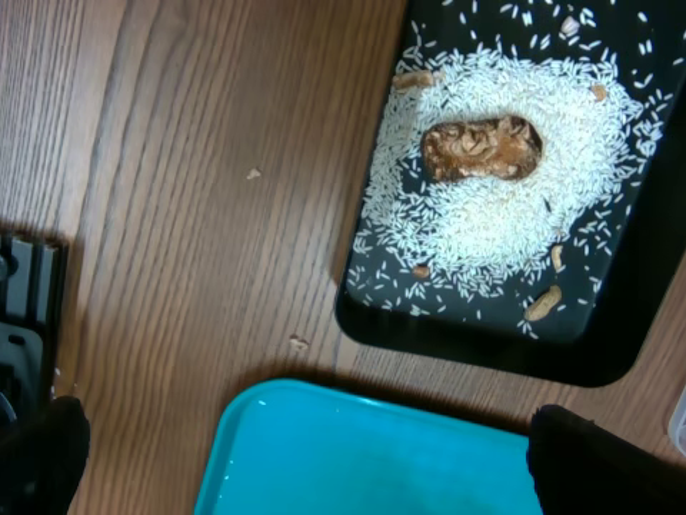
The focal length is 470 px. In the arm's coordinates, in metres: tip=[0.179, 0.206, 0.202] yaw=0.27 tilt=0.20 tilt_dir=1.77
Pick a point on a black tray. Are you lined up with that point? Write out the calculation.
Black tray: pixel (583, 356)
Going straight down, the gripper lands at: (305, 227)
Offset right in the image ≈ 0.186 m
Offset up in the image ≈ -0.083 m
Image right, in the arm's axes = (cos(yaw), sin(yaw)) = (cos(0.27), sin(0.27)) = (0.964, 0.267)
Image up, in the arm's axes = (-sin(yaw), cos(yaw)) = (-0.267, 0.964)
Move = offset right × image right + offset up × image up = 0.186 × (0.964, 0.267) + (-0.083) × (-0.267, 0.964) = (0.201, -0.030) m
New position = tip + move = (0.179, 0.206) + (0.201, -0.030) = (0.380, 0.176) m
Length of the move = √(0.201² + (-0.030)²) = 0.203 m
Lined up (within 0.02 m)? 0.203 ≥ 0.02, so no
